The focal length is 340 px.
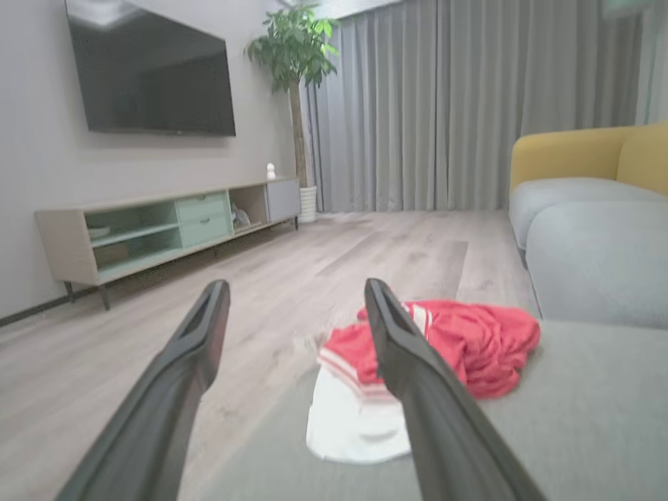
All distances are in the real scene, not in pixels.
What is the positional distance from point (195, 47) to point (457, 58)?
96.68 inches

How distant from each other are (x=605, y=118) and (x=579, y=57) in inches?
22.44

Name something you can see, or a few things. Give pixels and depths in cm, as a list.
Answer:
- garment (477,344): 32.6 cm
- TV cabinet (164,223): 197.3 cm
- plant (293,63): 317.1 cm

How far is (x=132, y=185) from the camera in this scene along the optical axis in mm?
2031

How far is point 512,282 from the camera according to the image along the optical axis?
163.9 cm

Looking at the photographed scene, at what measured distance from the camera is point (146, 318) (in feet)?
4.809

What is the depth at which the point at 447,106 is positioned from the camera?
3.559 m

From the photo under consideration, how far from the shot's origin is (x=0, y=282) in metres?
1.417

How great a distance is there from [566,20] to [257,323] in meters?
3.642

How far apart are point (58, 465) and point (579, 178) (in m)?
2.884

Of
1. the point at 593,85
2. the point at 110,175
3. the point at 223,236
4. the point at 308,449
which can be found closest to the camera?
the point at 308,449

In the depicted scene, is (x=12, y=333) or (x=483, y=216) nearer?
(x=12, y=333)

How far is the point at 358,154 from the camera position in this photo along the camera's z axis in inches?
157.80

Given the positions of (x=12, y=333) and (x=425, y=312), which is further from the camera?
(x=12, y=333)

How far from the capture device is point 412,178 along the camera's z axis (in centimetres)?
384.9

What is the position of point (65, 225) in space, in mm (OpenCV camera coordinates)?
(-1268, -124, 1463)

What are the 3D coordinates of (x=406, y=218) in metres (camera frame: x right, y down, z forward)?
(0.701, -0.314, 3.428)

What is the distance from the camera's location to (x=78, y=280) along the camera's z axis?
5.075 ft
